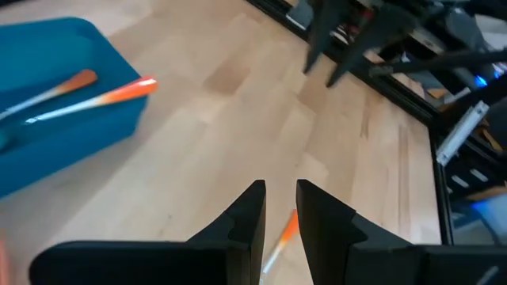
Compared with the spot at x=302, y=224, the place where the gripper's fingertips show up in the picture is higher.
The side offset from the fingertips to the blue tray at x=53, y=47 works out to 8.9 inches to the left.
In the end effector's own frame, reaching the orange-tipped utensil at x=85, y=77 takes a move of 8.4 inches to the left, 1.1 inches up and 8.3 inches forward.
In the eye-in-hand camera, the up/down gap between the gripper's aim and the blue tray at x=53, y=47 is 2.4 inches up.
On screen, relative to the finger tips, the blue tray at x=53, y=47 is higher.
